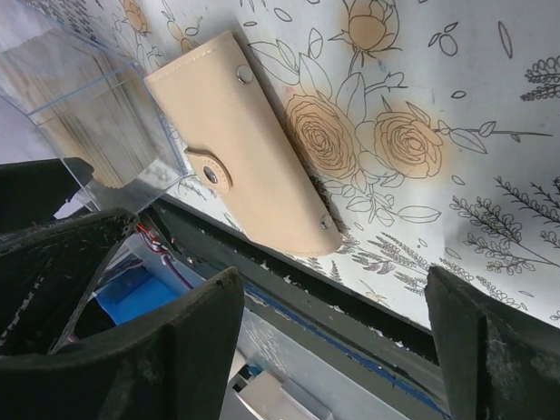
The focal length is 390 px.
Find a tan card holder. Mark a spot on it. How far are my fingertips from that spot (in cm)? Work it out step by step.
Where the fingertips would meet: pixel (334, 271), depth ≈ 14.9 cm
Tan card holder: pixel (203, 86), depth ≈ 15.4 cm
Ahead = object depth - fingertip depth = 15.4 - 14.9 = 0.5 cm
Right of the fingertips ≈ -5.2 cm
Down from the fingertips ≈ -7.2 cm
Distance = √(ahead² + right² + down²) = √(0.5² + (-5.2)² + (-7.2)²) = 8.9 cm
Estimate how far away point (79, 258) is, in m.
0.188
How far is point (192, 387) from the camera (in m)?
0.096
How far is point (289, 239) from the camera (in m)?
0.196
